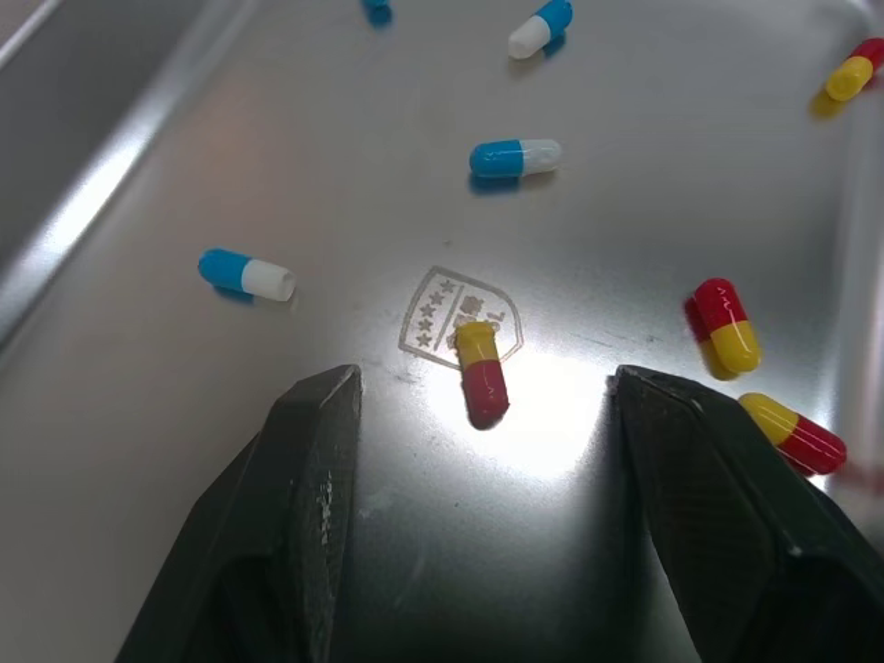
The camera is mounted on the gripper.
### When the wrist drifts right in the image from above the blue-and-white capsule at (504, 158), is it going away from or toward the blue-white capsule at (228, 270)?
away from

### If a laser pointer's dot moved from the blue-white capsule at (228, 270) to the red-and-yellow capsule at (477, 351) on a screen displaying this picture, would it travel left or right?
right

